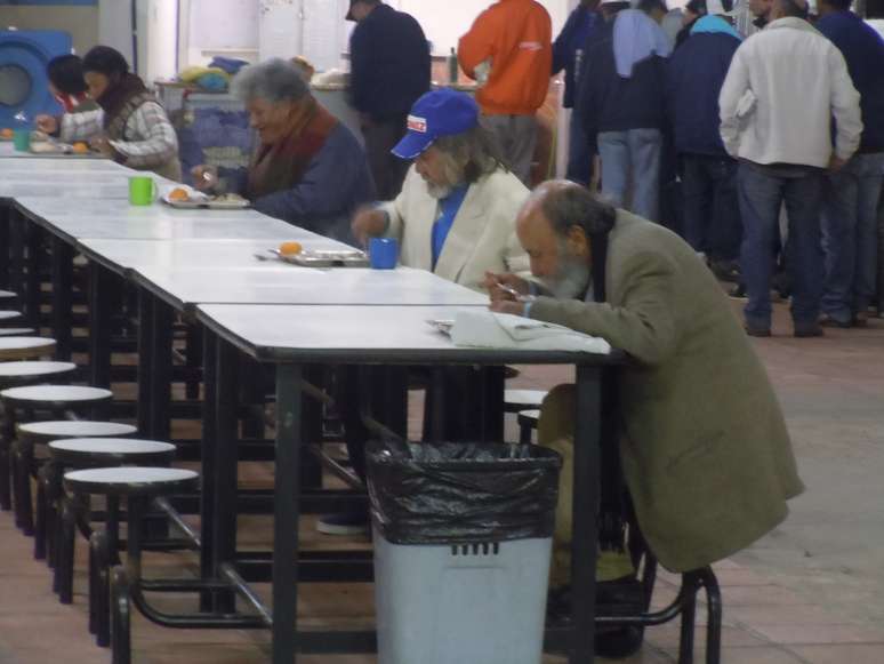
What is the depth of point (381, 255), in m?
9.857
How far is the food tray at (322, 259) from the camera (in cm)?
1006.3
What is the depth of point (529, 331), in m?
6.879
